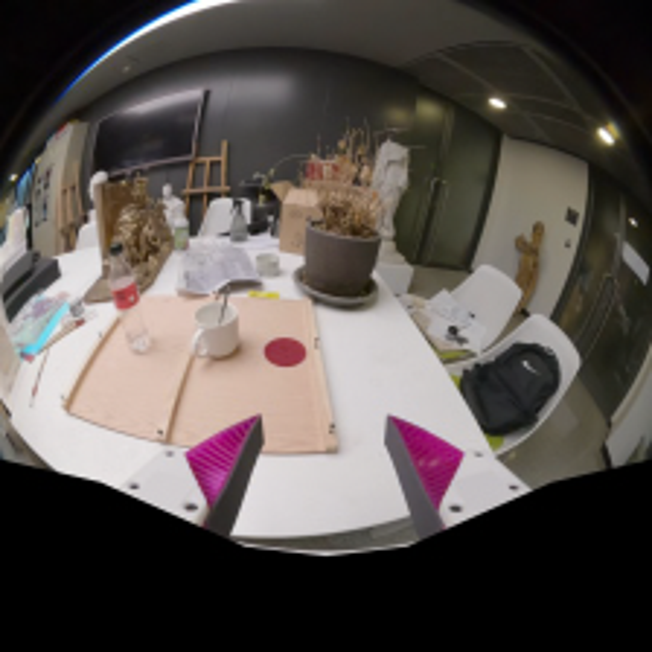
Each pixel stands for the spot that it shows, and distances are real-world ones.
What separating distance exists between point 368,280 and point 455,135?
330.9cm

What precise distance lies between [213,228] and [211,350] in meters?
1.716

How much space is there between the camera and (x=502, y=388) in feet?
2.509

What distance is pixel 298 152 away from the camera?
7.021ft

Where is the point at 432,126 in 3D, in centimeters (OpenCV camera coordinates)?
(133.7, -253.0, 226.0)

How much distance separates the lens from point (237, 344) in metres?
0.498

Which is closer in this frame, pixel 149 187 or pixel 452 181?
pixel 149 187

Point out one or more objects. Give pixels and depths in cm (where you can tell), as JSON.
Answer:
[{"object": "potted plant", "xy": [342, 248], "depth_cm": 63.5}, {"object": "red coaster", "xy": [286, 350], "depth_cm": 53.7}, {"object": "white cup", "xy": [216, 330], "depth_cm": 43.4}, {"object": "small clear glass", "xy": [138, 330]}, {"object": "tan mat", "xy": [181, 379], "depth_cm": 40.7}, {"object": "white chair", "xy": [566, 353]}]

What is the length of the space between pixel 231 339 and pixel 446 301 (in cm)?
128.5

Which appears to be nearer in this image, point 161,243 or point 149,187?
point 161,243

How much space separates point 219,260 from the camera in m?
0.858

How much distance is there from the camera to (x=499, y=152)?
100.50 inches

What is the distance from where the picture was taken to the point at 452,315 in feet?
4.271

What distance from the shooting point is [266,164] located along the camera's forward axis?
2137mm

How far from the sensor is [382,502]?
296mm

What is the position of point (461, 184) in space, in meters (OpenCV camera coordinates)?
(1.915, -2.002, 2.853)

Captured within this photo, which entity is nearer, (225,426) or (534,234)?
(225,426)

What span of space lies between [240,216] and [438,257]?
10.775 ft
